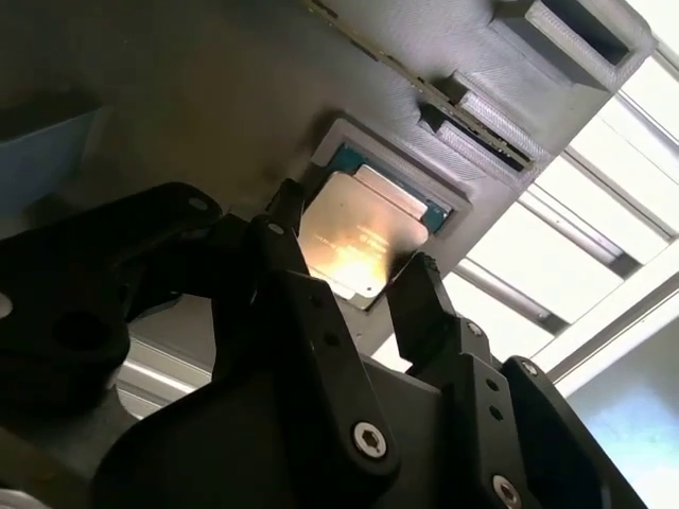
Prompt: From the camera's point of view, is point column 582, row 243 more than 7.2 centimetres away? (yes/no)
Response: Yes.

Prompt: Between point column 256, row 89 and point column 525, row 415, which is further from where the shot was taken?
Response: Point column 256, row 89.

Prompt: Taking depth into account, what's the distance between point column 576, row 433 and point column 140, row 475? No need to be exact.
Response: ~9 centimetres.

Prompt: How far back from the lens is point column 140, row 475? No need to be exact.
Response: ~5 centimetres.

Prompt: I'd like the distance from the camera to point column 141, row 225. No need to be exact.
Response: ~9 centimetres.

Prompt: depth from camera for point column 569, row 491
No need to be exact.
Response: ~8 centimetres.

